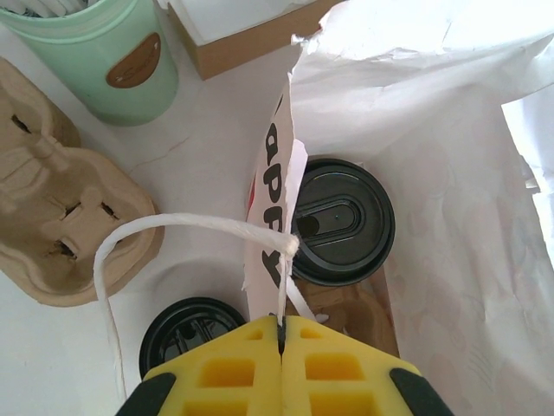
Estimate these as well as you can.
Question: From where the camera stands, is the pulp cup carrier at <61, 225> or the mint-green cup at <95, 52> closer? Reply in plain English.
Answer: Of the two, the pulp cup carrier at <61, 225> and the mint-green cup at <95, 52>, the one nearest the camera is the mint-green cup.

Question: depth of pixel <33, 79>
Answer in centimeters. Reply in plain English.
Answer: The z-distance from the camera to pixel <33, 79> is 36 cm.

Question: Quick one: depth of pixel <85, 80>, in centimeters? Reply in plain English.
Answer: The camera is separated from pixel <85, 80> by 27 cm.

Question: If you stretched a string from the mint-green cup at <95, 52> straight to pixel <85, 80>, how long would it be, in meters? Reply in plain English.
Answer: The distance separating the mint-green cup at <95, 52> and pixel <85, 80> is roughly 0.04 m.

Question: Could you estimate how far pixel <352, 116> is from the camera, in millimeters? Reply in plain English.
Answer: From where the picture was taken, pixel <352, 116> is about 186 mm away.

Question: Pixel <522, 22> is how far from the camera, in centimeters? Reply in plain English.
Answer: The estimated depth of pixel <522, 22> from the camera is 13 cm.

